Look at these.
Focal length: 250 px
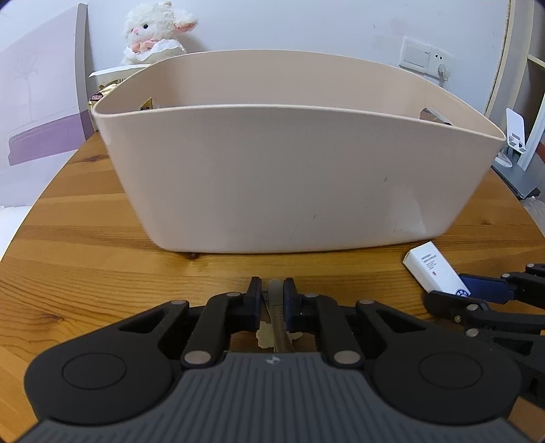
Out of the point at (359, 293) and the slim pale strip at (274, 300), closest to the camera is the slim pale strip at (274, 300).
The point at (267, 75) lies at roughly 25.7 centimeters from the camera.
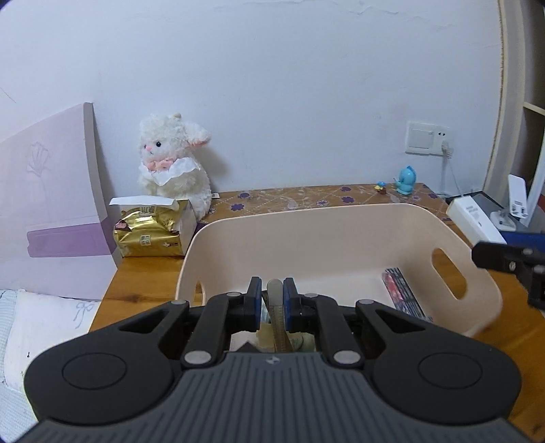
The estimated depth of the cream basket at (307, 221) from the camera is 30.7 centimeters.
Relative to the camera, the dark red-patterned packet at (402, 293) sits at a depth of 29.7 centimeters.
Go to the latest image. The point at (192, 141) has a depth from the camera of 46.2 centimeters.
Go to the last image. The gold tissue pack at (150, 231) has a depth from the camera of 40.2 centimeters.
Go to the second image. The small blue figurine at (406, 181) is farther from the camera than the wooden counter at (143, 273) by 17.6 centimeters.
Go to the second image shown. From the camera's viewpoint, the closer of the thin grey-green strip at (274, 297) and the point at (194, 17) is the thin grey-green strip at (274, 297).
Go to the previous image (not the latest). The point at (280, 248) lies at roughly 17.6 centimeters from the camera.
